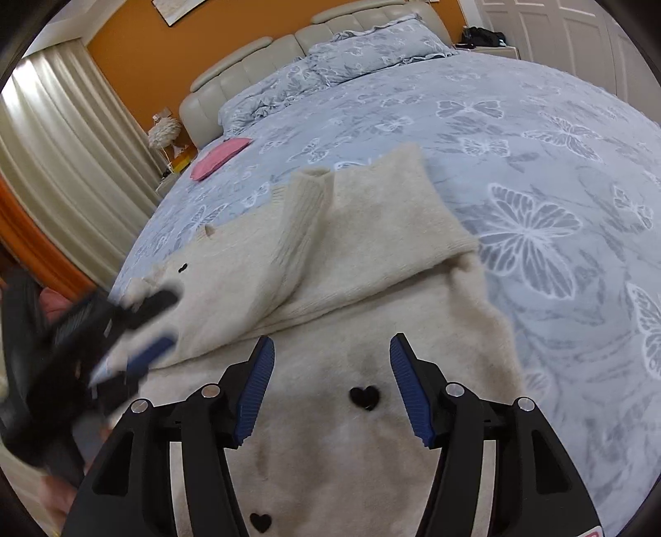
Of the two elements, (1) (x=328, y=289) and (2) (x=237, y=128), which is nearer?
(1) (x=328, y=289)

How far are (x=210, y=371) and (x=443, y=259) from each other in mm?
225

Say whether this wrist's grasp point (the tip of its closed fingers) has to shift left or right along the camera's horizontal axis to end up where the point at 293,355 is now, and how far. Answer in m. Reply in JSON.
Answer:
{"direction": "left", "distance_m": 0.031}

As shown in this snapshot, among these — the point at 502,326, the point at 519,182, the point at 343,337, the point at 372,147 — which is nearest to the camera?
the point at 502,326

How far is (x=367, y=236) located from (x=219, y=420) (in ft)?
0.599

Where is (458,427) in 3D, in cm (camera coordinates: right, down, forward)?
(3.5, 4.2, 5.7)

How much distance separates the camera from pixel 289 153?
0.508 m

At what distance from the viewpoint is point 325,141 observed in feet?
1.548

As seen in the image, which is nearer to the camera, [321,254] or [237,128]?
[321,254]

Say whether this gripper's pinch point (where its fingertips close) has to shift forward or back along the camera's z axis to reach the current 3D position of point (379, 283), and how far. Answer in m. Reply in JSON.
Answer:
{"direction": "forward", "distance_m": 0.054}

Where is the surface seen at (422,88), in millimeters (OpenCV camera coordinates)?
(240, -506, 513)

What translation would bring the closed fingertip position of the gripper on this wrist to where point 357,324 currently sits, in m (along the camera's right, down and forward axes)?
(0.017, -0.003, 0.054)

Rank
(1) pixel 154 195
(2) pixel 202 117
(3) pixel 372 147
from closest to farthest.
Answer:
(3) pixel 372 147 < (2) pixel 202 117 < (1) pixel 154 195

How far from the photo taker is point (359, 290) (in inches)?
7.37

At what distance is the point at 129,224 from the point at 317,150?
1537 mm

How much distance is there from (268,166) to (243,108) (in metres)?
0.894

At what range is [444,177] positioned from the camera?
0.257 metres

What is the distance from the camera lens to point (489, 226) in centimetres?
19.4

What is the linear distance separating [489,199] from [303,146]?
42.3cm

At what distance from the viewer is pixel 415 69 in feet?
2.316

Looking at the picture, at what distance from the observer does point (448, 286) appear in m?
0.170

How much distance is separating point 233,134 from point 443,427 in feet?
4.533

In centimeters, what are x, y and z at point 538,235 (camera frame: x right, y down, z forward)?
(17.7, -3.7, 16.5)

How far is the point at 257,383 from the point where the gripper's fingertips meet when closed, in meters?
0.049

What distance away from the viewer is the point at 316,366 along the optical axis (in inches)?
6.97

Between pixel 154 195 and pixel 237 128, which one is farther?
pixel 154 195

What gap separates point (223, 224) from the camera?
40.9 cm
